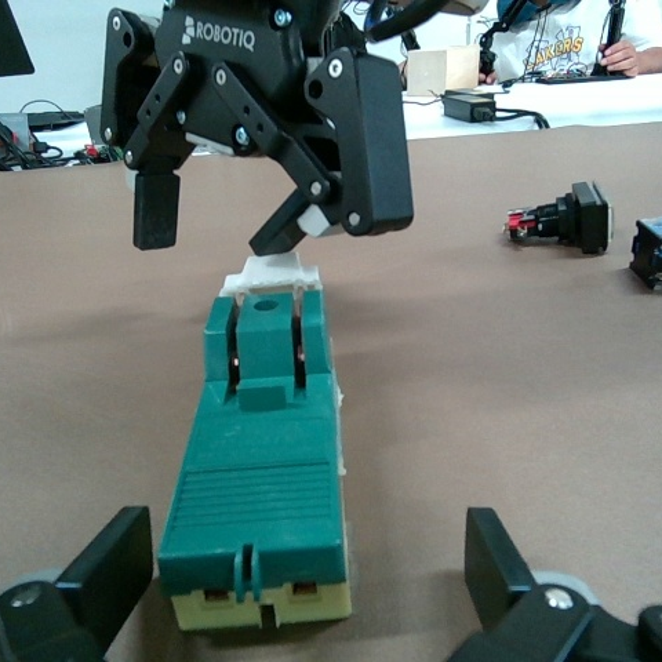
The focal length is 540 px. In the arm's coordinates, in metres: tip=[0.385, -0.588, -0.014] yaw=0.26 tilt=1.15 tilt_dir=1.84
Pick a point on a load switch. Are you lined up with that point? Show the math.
Load switch: at (261, 462)
Where the gripper would land if it went straight down: (308, 539)
Error right in the picture ≈ -0.010 m
Error up in the picture ≈ -0.005 m (as if seen from straight overhead; perspective puts the point's pixel above the landing spot)
Picture right, in the arm's axes = (cos(yaw), sin(yaw)) = (cos(0.26), sin(0.26)) = (0.966, 0.257)
Picture up, in the arm's axes = (-sin(yaw), cos(yaw)) = (-0.257, 0.966)
Move = error right × picture right + error up × picture up = -0.010 × (0.966, 0.257) + (-0.005) × (-0.257, 0.966) = (-0.008, -0.007) m
New position = tip + move = (0.385, -0.588) + (-0.008, -0.007) = (0.377, -0.595) m
Distance to move = √((-0.008)² + (-0.007)²) = 0.011 m
Lined up (within 0.02 m)? 0.011 < 0.02, so yes
